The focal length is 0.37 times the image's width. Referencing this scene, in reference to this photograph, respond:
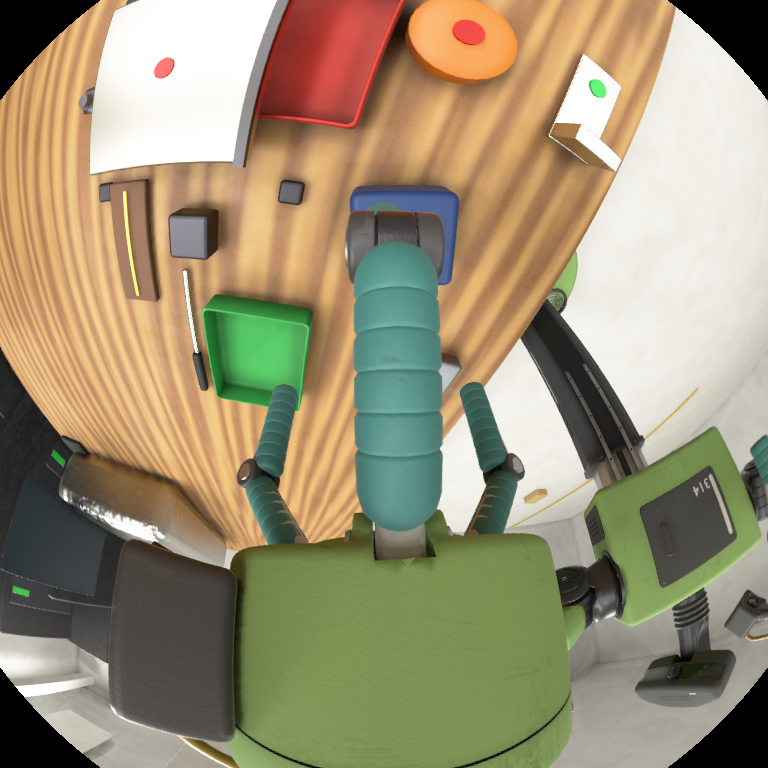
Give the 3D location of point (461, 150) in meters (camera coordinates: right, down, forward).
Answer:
(0.071, -0.214, 0.196)

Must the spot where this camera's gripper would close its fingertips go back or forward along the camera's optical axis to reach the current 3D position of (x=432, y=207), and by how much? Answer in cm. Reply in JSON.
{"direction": "forward", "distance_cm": 6.7}

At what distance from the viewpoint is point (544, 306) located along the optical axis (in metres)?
0.823

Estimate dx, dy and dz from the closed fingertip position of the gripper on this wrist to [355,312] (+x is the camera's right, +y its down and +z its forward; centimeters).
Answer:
(-0.3, 0.6, -8.7)

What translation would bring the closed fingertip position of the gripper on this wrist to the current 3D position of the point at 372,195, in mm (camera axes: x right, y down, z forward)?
(-7, -130, 61)

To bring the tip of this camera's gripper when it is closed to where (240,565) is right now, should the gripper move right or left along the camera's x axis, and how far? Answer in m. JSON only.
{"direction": "left", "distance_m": 0.025}

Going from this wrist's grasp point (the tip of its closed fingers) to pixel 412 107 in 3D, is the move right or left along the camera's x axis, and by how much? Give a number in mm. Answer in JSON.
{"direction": "right", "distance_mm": 26}

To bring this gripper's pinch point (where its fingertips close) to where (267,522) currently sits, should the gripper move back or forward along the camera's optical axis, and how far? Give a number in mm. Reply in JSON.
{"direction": "back", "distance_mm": 41}

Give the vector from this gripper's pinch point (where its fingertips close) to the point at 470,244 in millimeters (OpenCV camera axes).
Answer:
(93, -130, 140)

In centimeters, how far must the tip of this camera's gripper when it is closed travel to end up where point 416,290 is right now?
9.0

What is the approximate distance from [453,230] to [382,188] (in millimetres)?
69

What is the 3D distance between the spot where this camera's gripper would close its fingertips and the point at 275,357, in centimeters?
28.2

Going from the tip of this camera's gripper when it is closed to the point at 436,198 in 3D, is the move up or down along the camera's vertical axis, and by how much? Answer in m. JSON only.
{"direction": "up", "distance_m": 0.130}

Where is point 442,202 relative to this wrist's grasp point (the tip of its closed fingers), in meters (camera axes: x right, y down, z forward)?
(0.048, -0.127, 0.064)

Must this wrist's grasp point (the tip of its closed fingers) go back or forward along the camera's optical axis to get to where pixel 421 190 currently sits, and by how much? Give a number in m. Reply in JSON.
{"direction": "forward", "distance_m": 0.063}

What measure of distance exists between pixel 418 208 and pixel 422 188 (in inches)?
0.97

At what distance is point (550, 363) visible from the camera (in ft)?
2.291

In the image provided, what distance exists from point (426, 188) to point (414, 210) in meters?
0.029

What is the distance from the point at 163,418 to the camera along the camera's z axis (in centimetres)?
47.2

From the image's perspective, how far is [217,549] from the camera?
1.100 m
